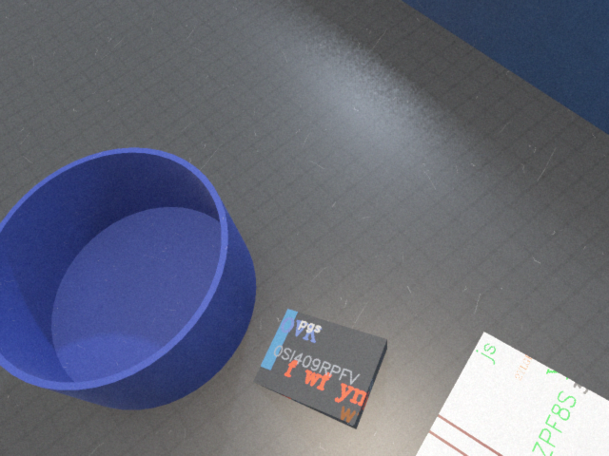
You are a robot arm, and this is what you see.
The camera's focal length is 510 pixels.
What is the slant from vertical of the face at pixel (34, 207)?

0 degrees.

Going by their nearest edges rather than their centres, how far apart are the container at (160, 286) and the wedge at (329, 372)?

17 mm.

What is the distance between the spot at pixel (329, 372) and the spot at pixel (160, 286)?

124 mm.

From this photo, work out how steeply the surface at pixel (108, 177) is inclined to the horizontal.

90 degrees.

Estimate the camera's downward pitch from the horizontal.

61 degrees.

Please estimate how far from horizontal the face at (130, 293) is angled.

0 degrees.

